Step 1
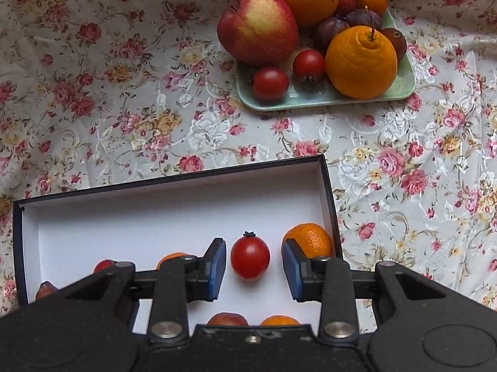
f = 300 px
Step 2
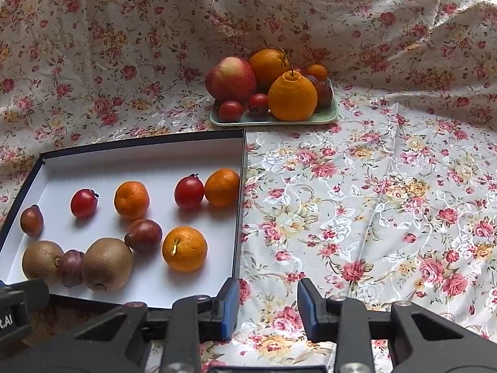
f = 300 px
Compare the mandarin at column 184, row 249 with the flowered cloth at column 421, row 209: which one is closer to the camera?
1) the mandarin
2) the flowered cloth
1
